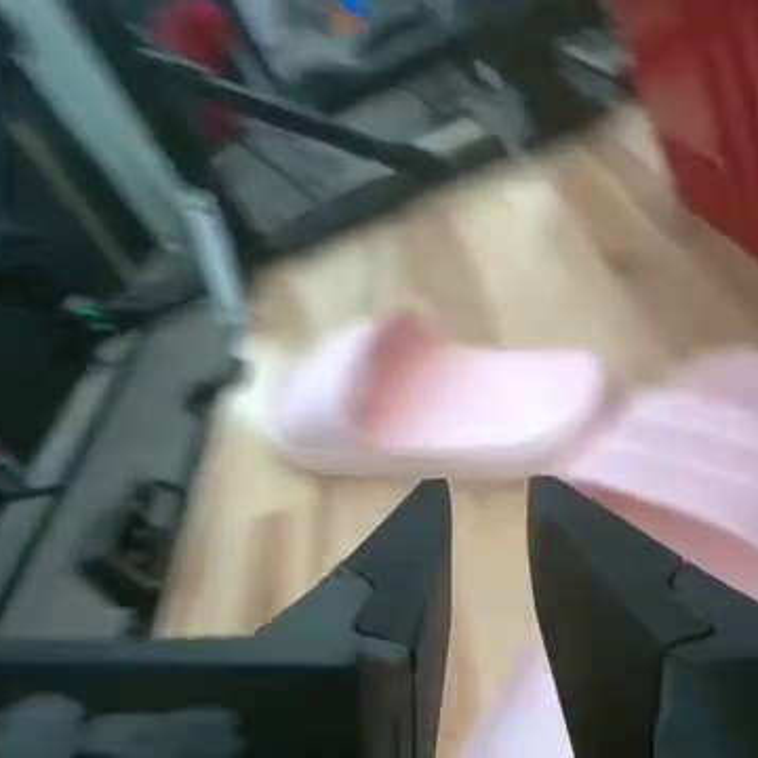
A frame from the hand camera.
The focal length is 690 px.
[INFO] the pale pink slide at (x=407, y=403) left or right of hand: left
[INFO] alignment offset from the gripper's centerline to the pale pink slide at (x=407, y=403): 21 mm to the left, then 96 mm down
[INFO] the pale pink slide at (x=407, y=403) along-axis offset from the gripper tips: 273 mm
